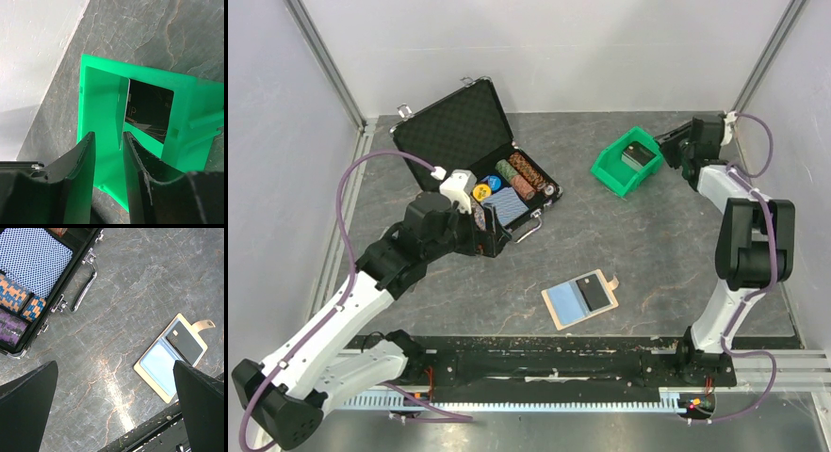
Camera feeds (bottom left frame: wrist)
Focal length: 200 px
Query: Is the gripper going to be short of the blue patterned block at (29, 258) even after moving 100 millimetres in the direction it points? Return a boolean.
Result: True
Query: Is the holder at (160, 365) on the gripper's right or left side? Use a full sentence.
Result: The lateral correction needed for the holder at (160, 365) is to the right.
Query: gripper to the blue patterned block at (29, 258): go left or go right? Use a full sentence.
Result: With the gripper as reference, the blue patterned block at (29, 258) sits to the left.
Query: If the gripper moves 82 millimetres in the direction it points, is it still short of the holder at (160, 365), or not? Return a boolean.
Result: True
